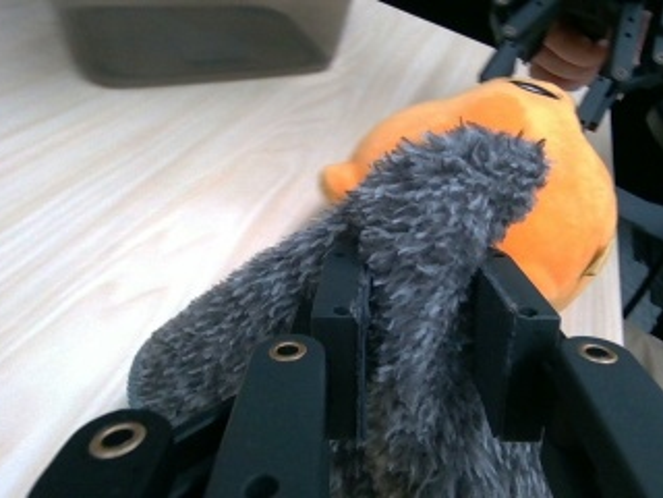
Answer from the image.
Q: Measure the straight-line distance from the spot at (386, 424) to the spot at (429, 405). (Unit: centimeters)
A: around 0.9 centimeters
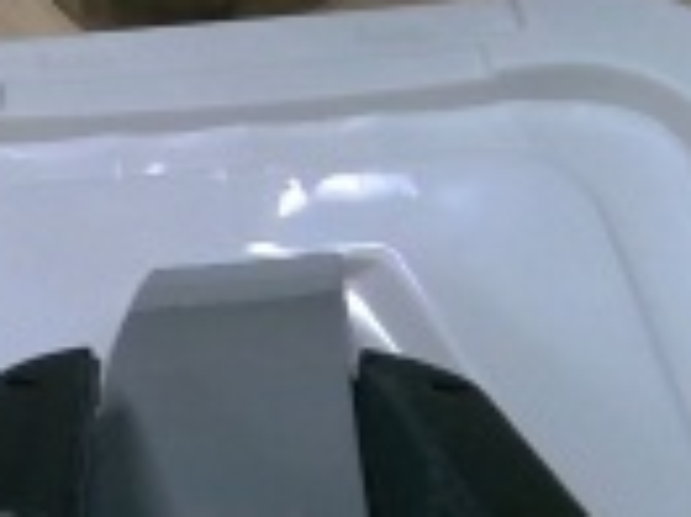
Q: Measure the straight-line distance from the spot at (245, 224) to the spot at (477, 319). (Unit: centimeters)
A: around 3.6 centimeters
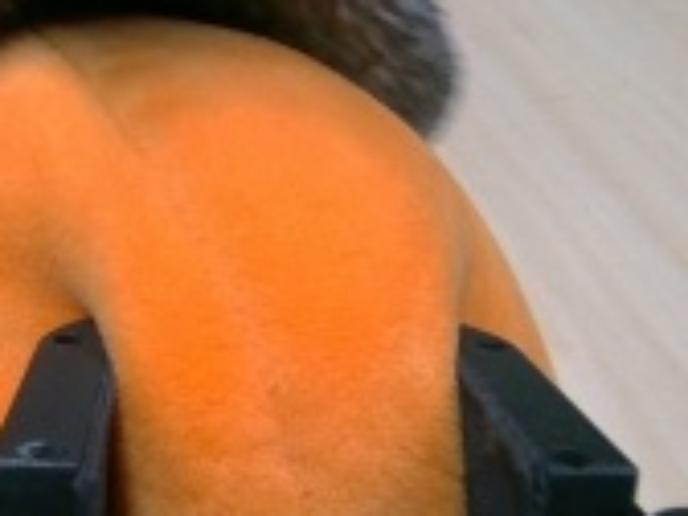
Q: Measure the straight-line distance from the spot at (153, 14) to the spot at (378, 112). (Unit: centimeters)
A: around 3.3 centimeters
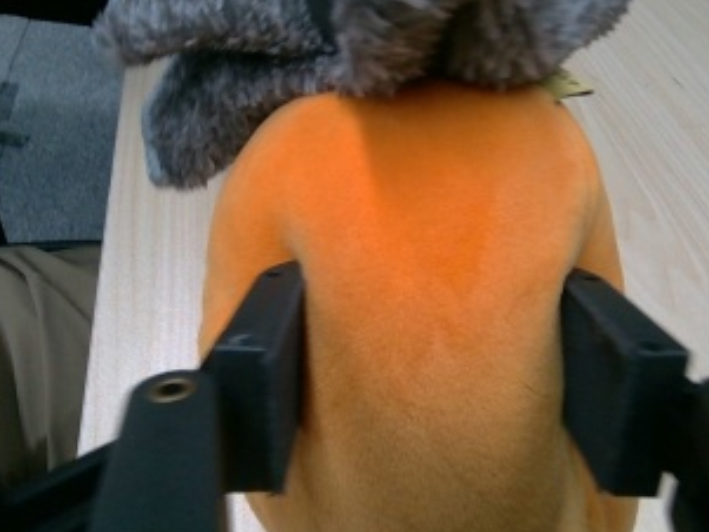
Q: Measure the straight-line distance from the spot at (705, 154) to the spot at (38, 293). (Unit: centimeters)
A: around 38.2 centimeters
